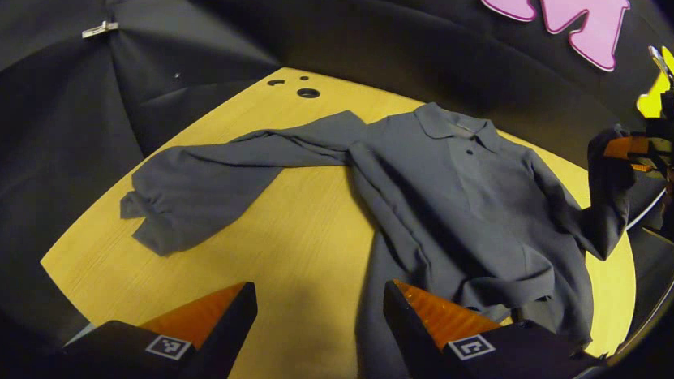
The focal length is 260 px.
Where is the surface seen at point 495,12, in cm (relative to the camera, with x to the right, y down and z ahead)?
(31.2, -36.5, 30.7)

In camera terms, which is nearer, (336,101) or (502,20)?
(502,20)

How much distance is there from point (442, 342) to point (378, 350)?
0.544 feet

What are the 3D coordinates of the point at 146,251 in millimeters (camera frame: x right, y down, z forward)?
(-223, 89, 239)

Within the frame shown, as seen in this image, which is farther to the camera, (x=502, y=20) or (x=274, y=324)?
(x=502, y=20)

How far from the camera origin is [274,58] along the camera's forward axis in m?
0.63

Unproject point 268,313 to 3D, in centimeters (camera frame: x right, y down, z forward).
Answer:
(-6.5, 14.3, 22.7)

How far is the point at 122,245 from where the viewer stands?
0.23 metres

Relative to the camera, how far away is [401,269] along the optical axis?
10.90 inches

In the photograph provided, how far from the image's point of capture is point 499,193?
0.39m

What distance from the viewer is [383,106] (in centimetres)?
57.4

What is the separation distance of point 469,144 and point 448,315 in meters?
0.49

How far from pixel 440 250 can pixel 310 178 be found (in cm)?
21.1

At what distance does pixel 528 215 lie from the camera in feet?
1.15

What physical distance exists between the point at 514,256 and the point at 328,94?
21.21 inches

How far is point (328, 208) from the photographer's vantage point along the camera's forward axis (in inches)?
13.45

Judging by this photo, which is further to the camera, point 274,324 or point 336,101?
point 336,101

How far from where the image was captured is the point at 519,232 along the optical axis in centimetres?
32.1

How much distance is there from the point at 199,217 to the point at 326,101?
16.40 inches

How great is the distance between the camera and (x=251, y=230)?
11.72 inches

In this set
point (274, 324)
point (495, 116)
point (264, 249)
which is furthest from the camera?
point (495, 116)

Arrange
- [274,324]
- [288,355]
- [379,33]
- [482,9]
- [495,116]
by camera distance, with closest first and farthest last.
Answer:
[288,355] < [274,324] < [482,9] < [379,33] < [495,116]

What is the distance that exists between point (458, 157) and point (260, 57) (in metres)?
0.59
